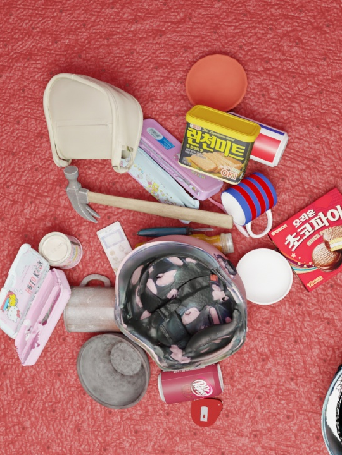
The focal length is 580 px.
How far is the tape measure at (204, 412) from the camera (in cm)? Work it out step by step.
Edge pixels: (190, 408), (222, 408)
Actual size: about 6.0 cm
Size in the image = 222 - 190 = 32 px
Distance from the camera = focal length * actual size / size in the image = 580 * 6.0 / 32 = 108.8 cm
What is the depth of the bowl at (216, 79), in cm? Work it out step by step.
Edge pixels: (185, 82), (247, 82)
Actual size: about 12.4 cm
Size in the image = 247 - 185 = 62 px
Distance from the camera = focal length * actual size / size in the image = 580 * 12.4 / 62 = 116.0 cm
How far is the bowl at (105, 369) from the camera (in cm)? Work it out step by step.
Edge pixels: (113, 333), (113, 408)
Actual size: about 14.2 cm
Size in the image = 408 - 333 = 75 px
Distance from the camera = focal length * actual size / size in the image = 580 * 14.2 / 75 = 109.8 cm
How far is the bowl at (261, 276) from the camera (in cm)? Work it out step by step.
Edge pixels: (264, 248), (264, 305)
Actual size: about 10.7 cm
Size in the image = 305 - 248 = 57 px
Distance from the camera = focal length * actual size / size in the image = 580 * 10.7 / 57 = 108.9 cm
